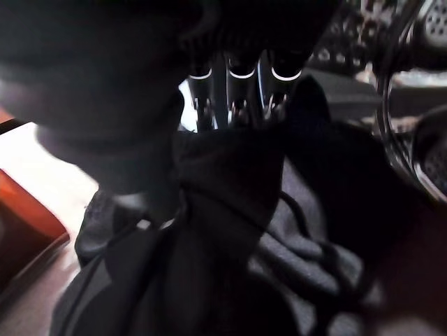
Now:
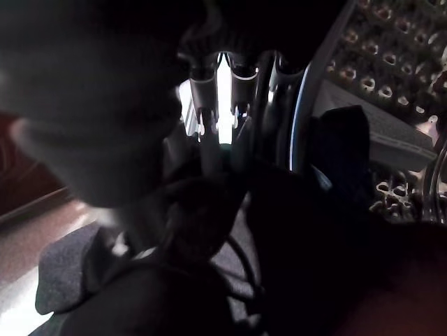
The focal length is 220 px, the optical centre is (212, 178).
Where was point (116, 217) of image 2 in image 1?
on the gripper
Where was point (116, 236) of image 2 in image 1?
on the gripper
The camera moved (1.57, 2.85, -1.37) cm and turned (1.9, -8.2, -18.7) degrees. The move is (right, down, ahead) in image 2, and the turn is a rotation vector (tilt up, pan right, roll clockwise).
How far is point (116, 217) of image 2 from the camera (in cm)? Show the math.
In image 1: it moves with the camera, so can't triangulate
Depth ≈ 7.7 cm
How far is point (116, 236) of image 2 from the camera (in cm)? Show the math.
In image 1: it moves with the camera, so can't triangulate
Depth ≈ 8.3 cm
